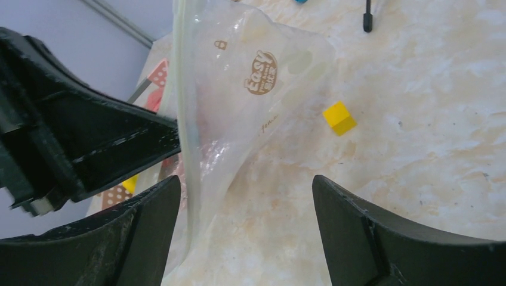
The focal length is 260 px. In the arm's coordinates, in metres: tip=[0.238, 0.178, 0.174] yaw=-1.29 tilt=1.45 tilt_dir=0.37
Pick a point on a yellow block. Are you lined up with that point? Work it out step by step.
Yellow block: pixel (339, 117)
Going straight down, the gripper lands at: (347, 231)
Gap right in the image ≈ 0.023 m (measured parallel to the ground, though from here the point appears left of the landing spot)
Gap up in the image ≈ 0.115 m
Image right, in the arm's axes = (cos(yaw), sin(yaw)) = (cos(-1.29), sin(-1.29)) = (0.277, -0.961)
Image up, in the arm's axes = (-sin(yaw), cos(yaw)) = (0.961, 0.277)
Move = gap right * image right + gap up * image up = 0.023 * (0.277, -0.961) + 0.115 * (0.961, 0.277) = (0.117, 0.010) m
Goal = tip + move = (0.238, 0.178) + (0.117, 0.010) = (0.355, 0.188) m
Distance to move = sqrt(0.117^2 + 0.010^2) = 0.117 m
Lined up (within 0.02 m)? 0.117 >= 0.02, so no
